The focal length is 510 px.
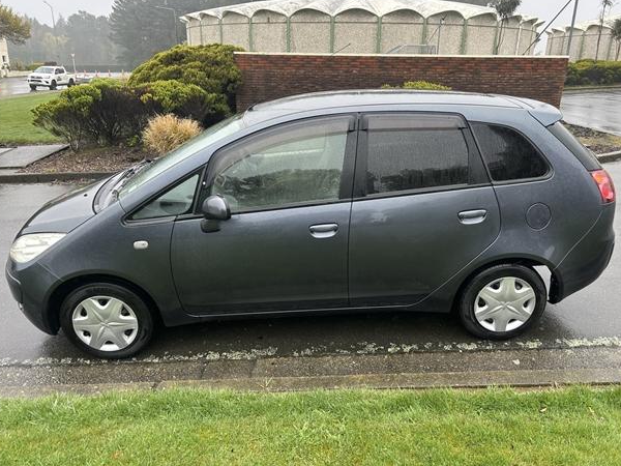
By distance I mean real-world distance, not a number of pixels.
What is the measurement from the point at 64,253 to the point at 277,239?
142cm

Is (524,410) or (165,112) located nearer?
(524,410)

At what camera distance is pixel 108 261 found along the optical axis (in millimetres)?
3371

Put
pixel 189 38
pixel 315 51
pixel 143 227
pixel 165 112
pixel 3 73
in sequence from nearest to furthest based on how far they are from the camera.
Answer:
pixel 143 227, pixel 165 112, pixel 315 51, pixel 189 38, pixel 3 73

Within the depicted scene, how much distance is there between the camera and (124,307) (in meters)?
3.52

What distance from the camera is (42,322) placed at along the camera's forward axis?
3536 mm

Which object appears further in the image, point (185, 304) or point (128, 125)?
point (128, 125)

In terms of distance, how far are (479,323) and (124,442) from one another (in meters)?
2.47

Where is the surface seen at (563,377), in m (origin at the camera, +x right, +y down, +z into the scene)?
(1.60, 0.91, 3.20)

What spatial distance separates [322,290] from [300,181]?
77cm

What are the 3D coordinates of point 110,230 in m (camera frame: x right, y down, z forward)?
(-1.32, -0.02, 3.37)

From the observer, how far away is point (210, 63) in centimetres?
1220

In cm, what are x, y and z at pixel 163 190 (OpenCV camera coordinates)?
(-99, -29, 341)

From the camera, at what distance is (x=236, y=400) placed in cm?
290

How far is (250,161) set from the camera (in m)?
3.45

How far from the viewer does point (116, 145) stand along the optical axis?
1085 centimetres

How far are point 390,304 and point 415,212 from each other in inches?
27.9

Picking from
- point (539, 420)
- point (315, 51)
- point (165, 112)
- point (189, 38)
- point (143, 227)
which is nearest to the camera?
point (539, 420)

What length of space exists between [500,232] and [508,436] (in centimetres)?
143

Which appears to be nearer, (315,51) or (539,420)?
(539,420)

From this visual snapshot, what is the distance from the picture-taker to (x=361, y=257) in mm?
3432

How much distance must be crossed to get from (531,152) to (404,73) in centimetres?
996

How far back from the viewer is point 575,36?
45331 millimetres
